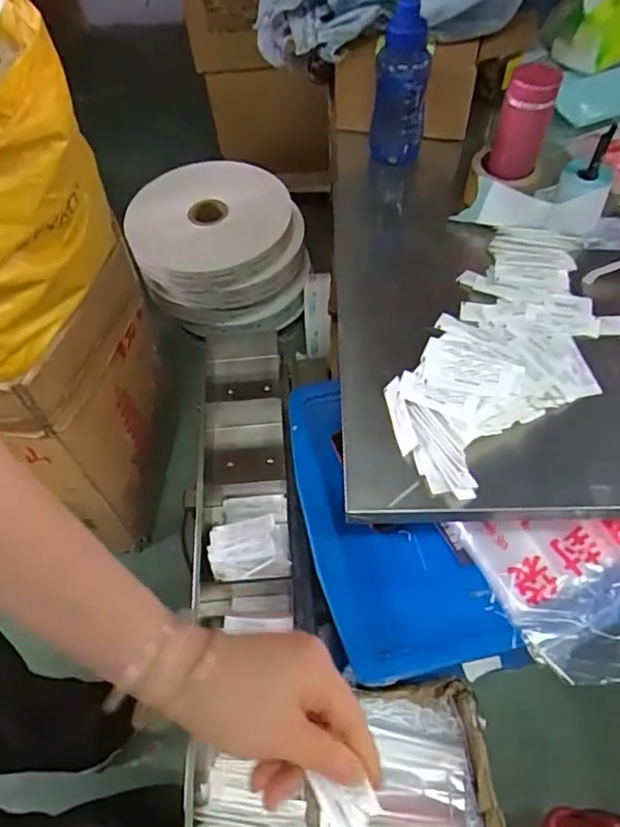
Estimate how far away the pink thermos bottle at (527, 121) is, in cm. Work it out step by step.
Opposite edges: (542, 63), (505, 181)
True size ≈ 17.5 cm
Apparent size = √((542 - 505)² + (181 - 63)²) = 124 px
Focal length ≈ 570 px
Distance from the camera = focal length · true size / apparent size = 570 · 17.5 / 124 = 80.4 cm
